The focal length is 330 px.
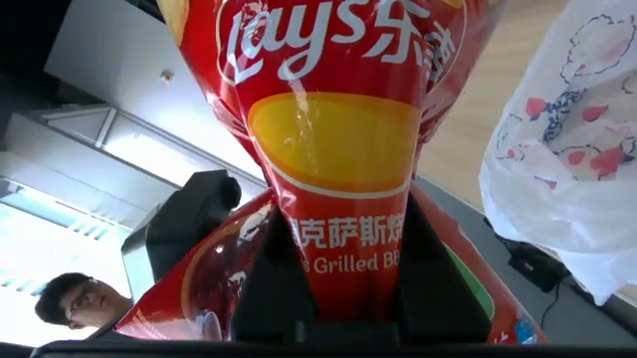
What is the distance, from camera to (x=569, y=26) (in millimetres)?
362

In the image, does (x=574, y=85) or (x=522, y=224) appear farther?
(x=574, y=85)

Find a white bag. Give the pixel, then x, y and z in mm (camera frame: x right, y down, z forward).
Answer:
[567,179], at (238, 1, 309)

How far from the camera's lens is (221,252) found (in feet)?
0.355

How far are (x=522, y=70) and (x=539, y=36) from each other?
2.49 inches

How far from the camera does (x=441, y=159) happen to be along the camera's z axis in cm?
65.1

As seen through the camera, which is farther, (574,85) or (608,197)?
(574,85)

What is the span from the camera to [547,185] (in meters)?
0.313

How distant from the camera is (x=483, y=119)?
1.924ft

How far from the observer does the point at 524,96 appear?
377 mm

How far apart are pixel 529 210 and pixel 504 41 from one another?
0.488 m

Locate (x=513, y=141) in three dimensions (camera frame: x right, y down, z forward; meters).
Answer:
(0.225, -0.043, 0.376)

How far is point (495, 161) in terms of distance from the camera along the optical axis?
0.363m

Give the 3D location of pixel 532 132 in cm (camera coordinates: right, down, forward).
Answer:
(25.3, -5.4, 38.3)

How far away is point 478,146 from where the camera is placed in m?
0.567

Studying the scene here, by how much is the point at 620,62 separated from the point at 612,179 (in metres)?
0.197

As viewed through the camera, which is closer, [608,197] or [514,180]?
[608,197]

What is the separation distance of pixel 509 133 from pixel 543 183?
0.273 feet
